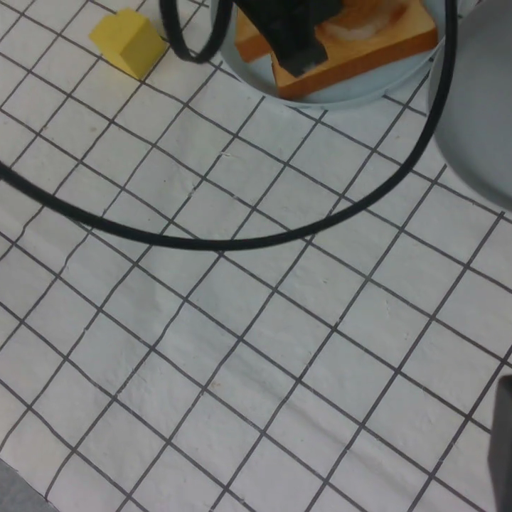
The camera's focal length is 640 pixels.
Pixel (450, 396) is 0 centimeters above the tabletop.
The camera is 40 centimeters above the tabletop.
